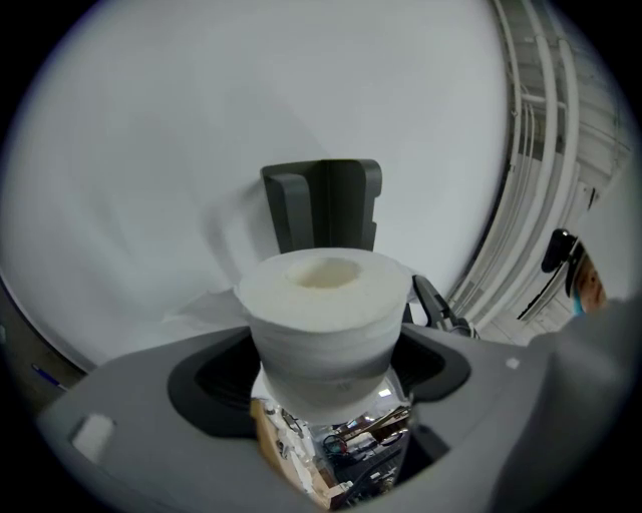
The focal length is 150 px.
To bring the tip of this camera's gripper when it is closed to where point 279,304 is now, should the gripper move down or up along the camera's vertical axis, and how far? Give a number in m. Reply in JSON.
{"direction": "up", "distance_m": 0.032}

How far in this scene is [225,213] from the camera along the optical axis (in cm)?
16.7

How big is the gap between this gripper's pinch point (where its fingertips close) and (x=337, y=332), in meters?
0.065

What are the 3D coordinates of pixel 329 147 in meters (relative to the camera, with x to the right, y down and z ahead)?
(0.009, -0.140, 0.173)

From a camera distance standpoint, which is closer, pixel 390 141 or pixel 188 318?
pixel 188 318

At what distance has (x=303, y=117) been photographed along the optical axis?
142 mm

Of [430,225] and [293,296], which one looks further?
[430,225]

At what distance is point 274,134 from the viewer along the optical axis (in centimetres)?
14.2

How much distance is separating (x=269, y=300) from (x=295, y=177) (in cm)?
9.9

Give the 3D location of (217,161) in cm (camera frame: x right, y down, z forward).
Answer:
(-11.8, -10.5, 13.4)

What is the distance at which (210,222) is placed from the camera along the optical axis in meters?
0.163

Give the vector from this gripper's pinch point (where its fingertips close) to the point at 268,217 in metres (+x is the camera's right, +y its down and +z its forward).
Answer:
(-0.080, -0.103, 0.081)

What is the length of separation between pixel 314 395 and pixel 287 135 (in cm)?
23.6

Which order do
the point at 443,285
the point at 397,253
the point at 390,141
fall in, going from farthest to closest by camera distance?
1. the point at 443,285
2. the point at 397,253
3. the point at 390,141

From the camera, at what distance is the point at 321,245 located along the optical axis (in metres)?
0.242

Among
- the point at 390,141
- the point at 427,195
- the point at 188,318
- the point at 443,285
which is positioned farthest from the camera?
the point at 443,285

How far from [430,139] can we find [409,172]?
0.090 meters

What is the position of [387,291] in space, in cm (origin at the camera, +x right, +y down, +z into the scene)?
(3.0, 1.7, 6.6)

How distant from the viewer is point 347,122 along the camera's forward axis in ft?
0.526

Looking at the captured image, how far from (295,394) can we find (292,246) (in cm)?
11.5

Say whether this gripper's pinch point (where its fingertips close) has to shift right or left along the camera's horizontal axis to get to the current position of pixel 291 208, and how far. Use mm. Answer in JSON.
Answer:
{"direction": "left", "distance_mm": 33}

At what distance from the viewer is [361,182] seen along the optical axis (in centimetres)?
12.8

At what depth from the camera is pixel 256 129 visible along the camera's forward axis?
13.2 cm

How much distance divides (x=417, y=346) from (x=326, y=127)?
0.757 ft

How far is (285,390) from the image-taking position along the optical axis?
0.071 metres

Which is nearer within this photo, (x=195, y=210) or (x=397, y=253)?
(x=195, y=210)

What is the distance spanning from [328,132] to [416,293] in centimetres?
26.4
